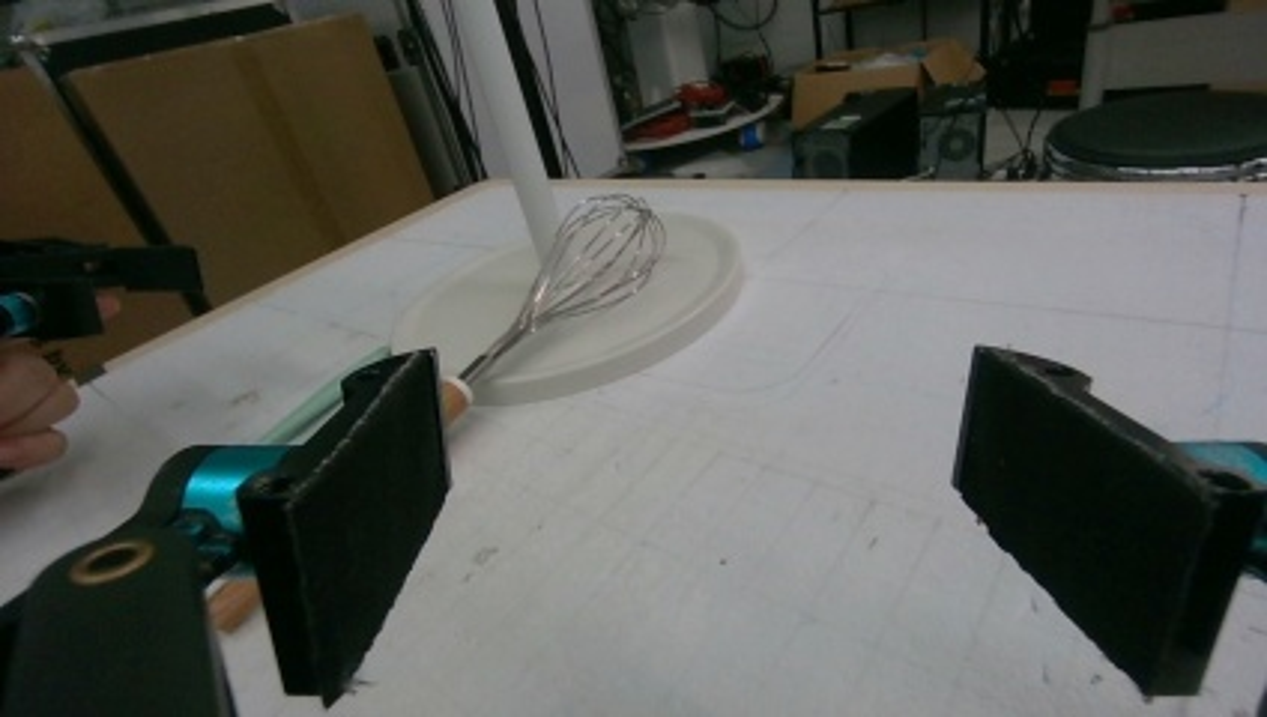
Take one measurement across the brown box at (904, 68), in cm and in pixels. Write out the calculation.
Real span ≈ 67.2 cm
Endpoints: (792, 97), (968, 52)
Span in the image = √((968 − 792)² + (97 − 52)²) = 182 px
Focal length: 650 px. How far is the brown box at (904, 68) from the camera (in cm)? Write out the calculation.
Distance from the camera = focal length × real span / span in the image = 650 × 67.2 / 182 = 240.0 cm
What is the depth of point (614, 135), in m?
2.681
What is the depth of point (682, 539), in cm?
21.1
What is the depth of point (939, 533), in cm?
19.0
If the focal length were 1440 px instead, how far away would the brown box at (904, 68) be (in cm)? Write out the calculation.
Distance from the camera = focal length × real span / span in the image = 1440 × 67.2 / 182 = 531.7 cm
